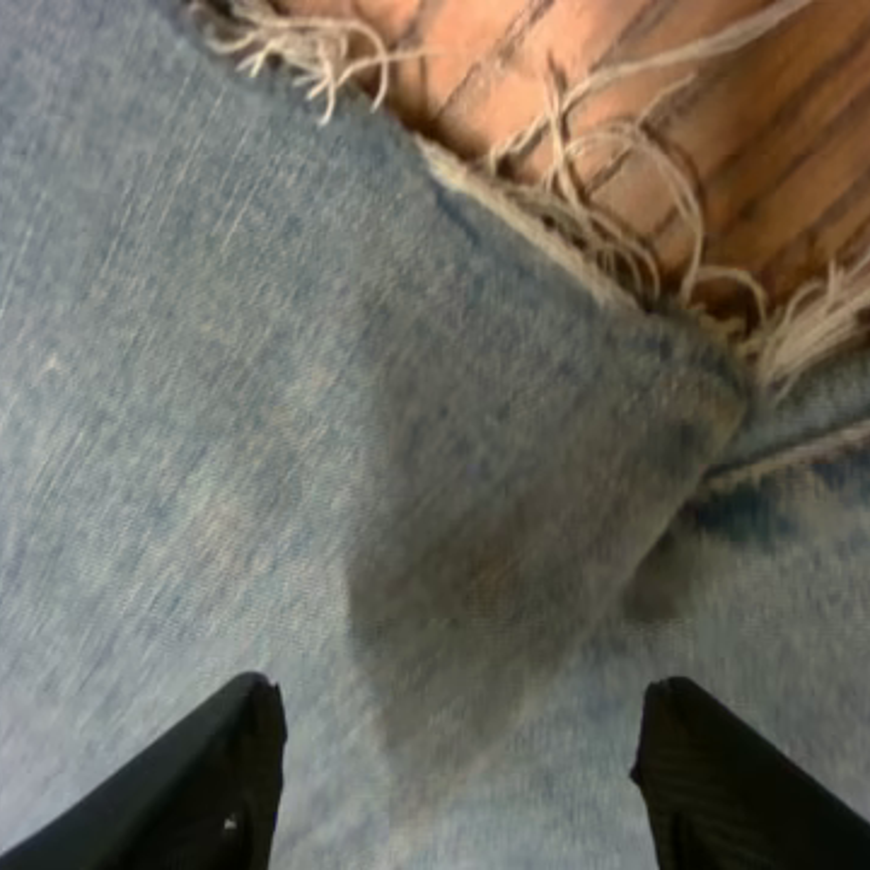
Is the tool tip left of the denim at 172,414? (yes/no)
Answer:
no
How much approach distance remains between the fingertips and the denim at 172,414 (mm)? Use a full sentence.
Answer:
Measured along the approach axis, the fingertips are short of the denim at 172,414 by 35 mm.
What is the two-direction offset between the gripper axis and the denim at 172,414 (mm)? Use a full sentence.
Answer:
In the gripper's frame, pointing the fingers straight at the denim at 172,414 calls for a shift of 43 mm to the left and 25 mm up.
